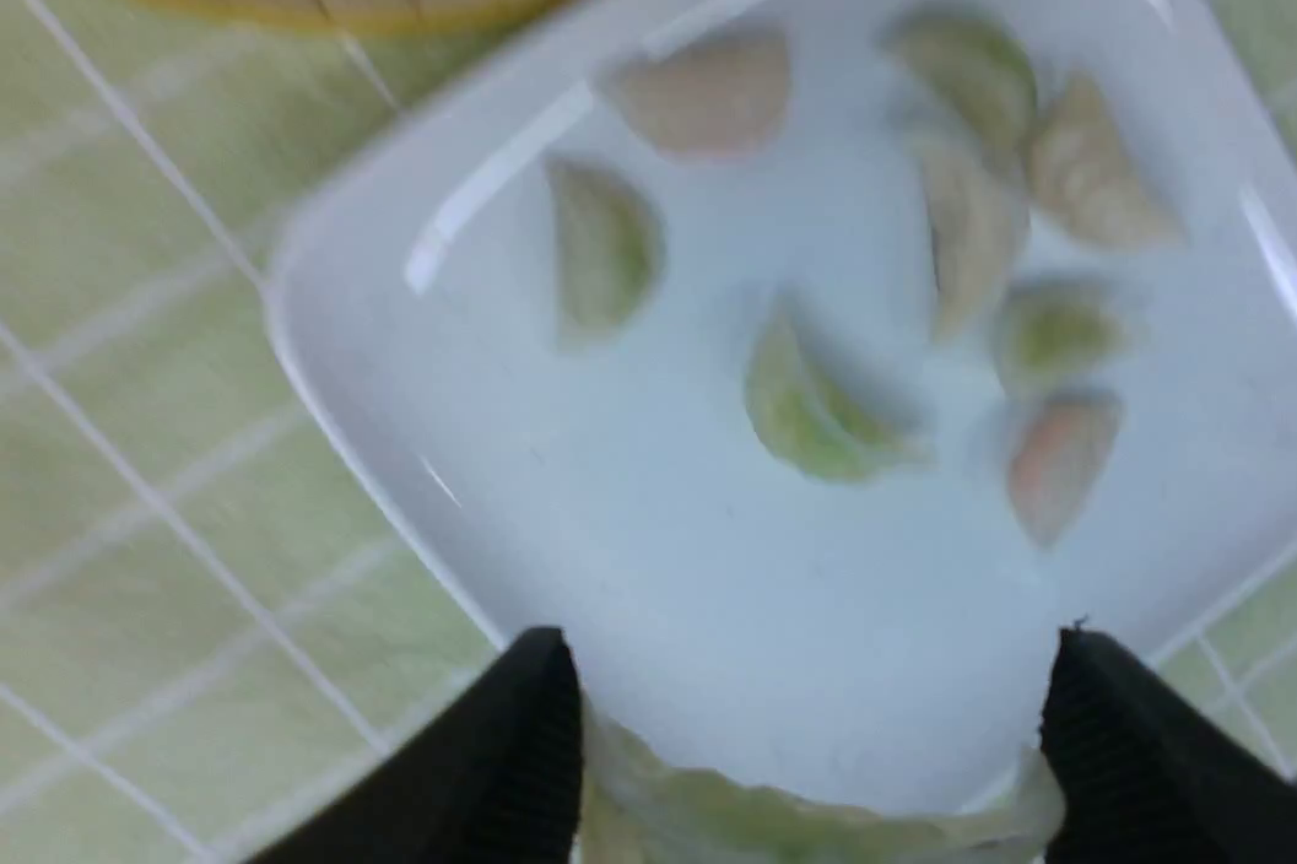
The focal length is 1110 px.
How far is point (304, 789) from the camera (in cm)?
26.0
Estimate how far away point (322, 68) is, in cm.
24.6
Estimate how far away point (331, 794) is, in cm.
26.2
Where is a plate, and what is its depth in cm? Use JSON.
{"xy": [810, 622], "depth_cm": 28.9}
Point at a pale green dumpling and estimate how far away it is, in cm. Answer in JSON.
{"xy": [608, 223], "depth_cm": 25.4}
